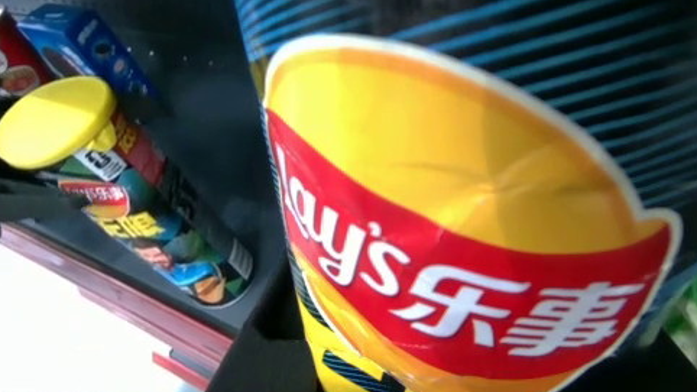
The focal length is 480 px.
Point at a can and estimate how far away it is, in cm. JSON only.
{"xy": [65, 136], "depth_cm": 26.5}
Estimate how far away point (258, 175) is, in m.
0.523
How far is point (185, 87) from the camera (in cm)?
65.9
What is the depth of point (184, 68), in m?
0.681
